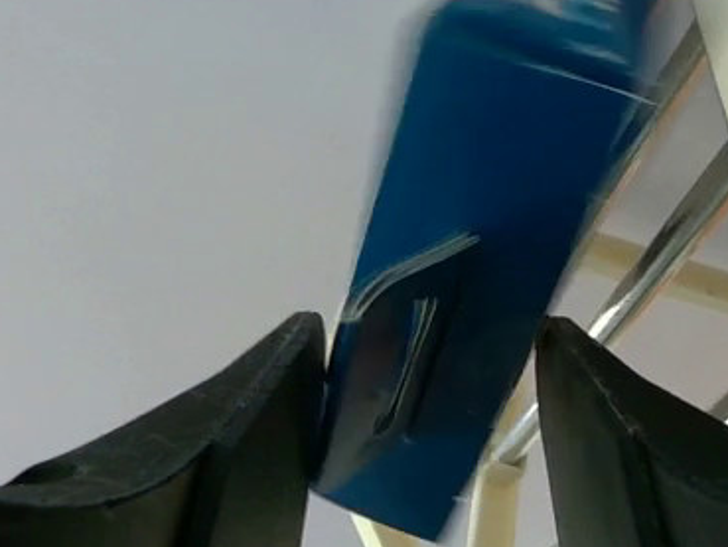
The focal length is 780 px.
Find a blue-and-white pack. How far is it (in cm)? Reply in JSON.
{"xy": [525, 105], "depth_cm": 11.0}
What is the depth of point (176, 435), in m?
0.087
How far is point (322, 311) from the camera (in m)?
0.444
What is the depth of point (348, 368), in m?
0.127
